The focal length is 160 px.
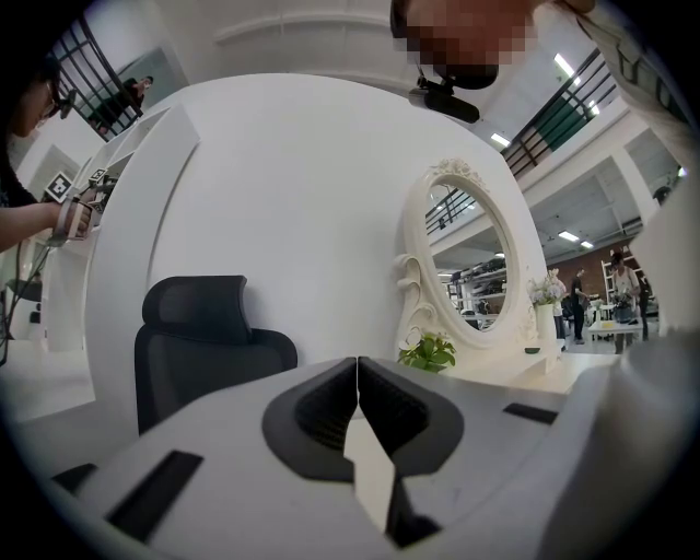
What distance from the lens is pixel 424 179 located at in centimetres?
47.0

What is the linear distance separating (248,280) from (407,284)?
44.3 centimetres

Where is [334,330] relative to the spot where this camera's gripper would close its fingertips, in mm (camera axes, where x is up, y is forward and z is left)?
(-90, 329, 61)

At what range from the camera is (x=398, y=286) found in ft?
1.396

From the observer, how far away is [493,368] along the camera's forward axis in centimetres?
39.6

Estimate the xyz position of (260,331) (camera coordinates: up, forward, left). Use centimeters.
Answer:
(-12.8, 35.6, 22.2)

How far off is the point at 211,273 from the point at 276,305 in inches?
9.69

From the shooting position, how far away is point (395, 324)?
458mm

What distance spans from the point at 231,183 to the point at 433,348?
32.04 inches

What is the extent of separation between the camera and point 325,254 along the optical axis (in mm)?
476

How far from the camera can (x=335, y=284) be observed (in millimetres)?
463

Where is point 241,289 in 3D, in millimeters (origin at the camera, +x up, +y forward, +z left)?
(-24, 337, 259)

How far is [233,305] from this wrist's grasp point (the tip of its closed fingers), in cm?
33.8

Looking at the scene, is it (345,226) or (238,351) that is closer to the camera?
(238,351)

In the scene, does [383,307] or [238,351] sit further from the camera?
[383,307]

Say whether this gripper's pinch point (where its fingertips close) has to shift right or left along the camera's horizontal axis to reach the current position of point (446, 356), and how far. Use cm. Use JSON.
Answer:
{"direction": "right", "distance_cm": 16.9}

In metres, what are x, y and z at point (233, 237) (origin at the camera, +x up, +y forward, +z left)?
(0.132, 0.454, 0.384)

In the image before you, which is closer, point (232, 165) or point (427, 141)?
point (232, 165)

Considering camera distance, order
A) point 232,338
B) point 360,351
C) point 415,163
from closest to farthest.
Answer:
point 232,338 → point 360,351 → point 415,163

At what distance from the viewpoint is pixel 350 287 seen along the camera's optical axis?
46.6 centimetres

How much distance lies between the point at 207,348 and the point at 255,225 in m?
0.380

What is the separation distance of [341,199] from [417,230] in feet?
0.874

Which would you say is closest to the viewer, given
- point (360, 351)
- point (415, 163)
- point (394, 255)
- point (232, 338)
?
point (232, 338)

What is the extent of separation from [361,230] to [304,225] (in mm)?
177

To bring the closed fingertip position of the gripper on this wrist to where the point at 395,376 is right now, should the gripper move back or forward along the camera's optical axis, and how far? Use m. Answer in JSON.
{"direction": "back", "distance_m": 0.031}

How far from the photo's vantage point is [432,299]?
39.4cm

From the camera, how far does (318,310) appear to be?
0.445m
